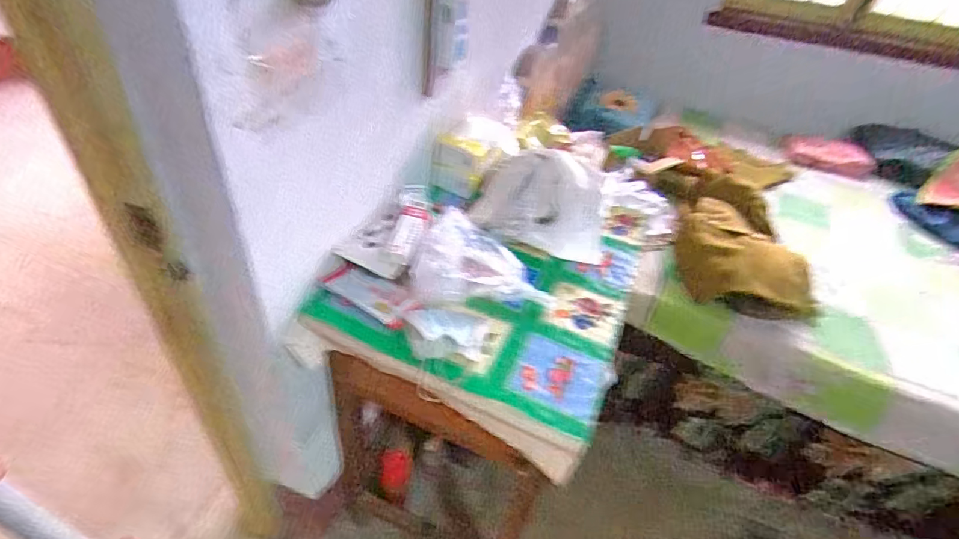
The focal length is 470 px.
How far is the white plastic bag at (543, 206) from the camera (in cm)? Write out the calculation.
Edge pixels: (467, 210), (603, 210)
Real size ≈ 29.3 cm
Size in pixels = 603 − 467 = 136 px
Distance from the camera = focal length × real size ÷ size in pixels = 470 × 29.3 ÷ 136 = 101.3 cm
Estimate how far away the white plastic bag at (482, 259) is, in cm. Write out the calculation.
Edge pixels: (413, 296), (550, 297)
Real size ≈ 23.5 cm
Size in pixels = √((550 − 413)² + (297 − 296)²) = 137 px
Distance from the camera = focal length × real size ÷ size in pixels = 470 × 23.5 ÷ 137 = 80.6 cm
